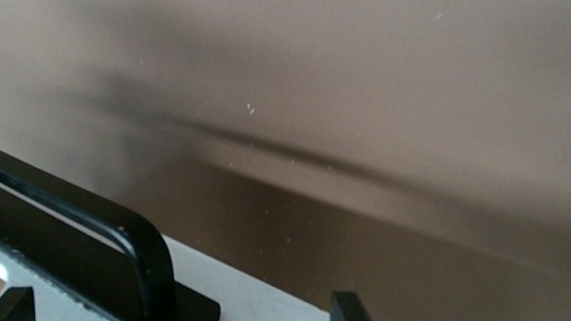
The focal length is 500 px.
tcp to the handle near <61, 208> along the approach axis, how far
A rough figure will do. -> Approx. 0.06 meters.
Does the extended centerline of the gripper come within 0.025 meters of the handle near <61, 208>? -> no
